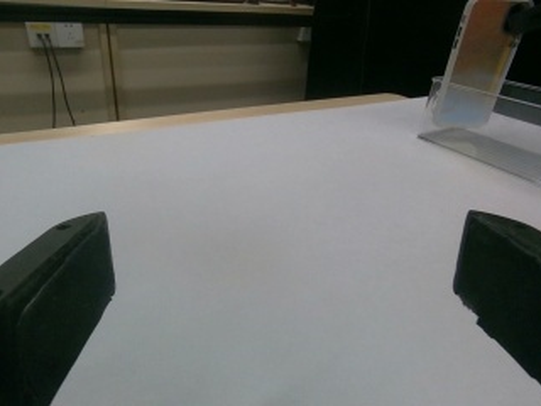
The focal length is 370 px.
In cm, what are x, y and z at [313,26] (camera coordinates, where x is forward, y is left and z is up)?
(139.5, -16.0, 66.7)

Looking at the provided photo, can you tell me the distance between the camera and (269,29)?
1.724 m

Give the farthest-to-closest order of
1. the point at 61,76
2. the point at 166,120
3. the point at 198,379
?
the point at 61,76, the point at 166,120, the point at 198,379

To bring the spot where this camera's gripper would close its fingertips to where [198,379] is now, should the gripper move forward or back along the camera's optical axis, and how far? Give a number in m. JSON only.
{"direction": "forward", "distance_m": 0.051}

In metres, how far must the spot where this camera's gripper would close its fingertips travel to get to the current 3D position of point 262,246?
0.141

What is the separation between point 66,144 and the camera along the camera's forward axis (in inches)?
14.03

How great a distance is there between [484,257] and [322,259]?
0.163 meters

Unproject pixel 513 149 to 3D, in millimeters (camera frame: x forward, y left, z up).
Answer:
(393, -249, 55)

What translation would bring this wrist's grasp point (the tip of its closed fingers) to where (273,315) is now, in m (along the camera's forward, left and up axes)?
(0.088, 0.001, -0.054)

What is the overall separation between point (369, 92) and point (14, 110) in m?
1.281

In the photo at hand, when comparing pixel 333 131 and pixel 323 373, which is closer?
pixel 323 373

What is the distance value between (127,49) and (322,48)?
747mm

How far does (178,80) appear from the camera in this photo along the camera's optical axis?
1563mm

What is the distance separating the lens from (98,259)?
82 millimetres

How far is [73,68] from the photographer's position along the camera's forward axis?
50.28 inches

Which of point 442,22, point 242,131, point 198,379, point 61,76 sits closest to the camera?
point 198,379

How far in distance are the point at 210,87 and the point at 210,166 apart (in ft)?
4.696

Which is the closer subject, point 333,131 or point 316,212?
point 316,212

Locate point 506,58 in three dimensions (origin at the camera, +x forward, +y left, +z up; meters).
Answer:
(0.445, -0.275, 0.169)

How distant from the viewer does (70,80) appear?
1.288 m

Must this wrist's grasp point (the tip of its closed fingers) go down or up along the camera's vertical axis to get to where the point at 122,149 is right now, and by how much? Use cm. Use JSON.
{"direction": "up", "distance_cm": 6.1}

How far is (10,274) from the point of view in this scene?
6.0 centimetres

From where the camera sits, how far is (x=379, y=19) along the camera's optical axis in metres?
1.295

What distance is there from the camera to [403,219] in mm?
304

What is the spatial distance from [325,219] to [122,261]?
0.501 feet

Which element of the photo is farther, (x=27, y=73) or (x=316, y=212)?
(x=27, y=73)

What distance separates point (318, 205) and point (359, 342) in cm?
13.6
